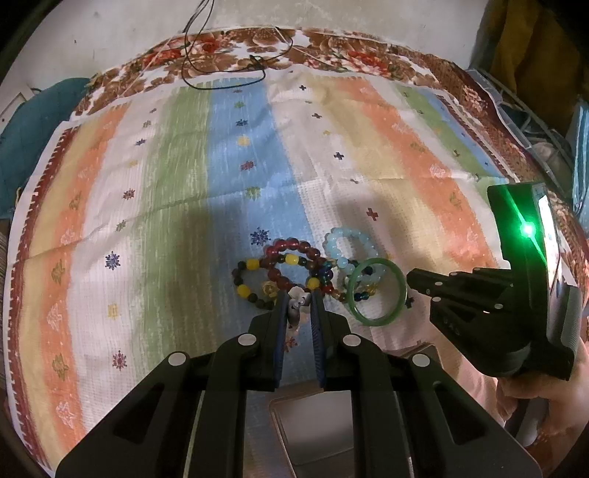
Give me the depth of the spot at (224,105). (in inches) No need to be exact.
Approximately 14 in

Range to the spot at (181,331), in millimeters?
Approximately 190 mm

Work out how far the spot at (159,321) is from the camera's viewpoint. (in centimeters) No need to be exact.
Approximately 19 cm

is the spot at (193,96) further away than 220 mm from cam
Yes

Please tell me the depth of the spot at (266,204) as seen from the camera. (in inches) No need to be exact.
Approximately 11 in

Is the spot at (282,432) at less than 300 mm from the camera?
Yes

